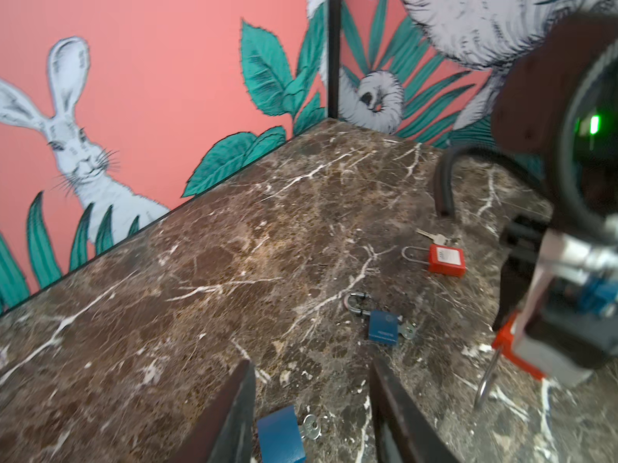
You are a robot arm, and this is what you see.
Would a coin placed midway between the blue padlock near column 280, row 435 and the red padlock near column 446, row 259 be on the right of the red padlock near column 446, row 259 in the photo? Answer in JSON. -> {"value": "no"}
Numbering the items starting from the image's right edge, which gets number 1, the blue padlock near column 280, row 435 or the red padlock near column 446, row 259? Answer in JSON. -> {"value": "the red padlock"}
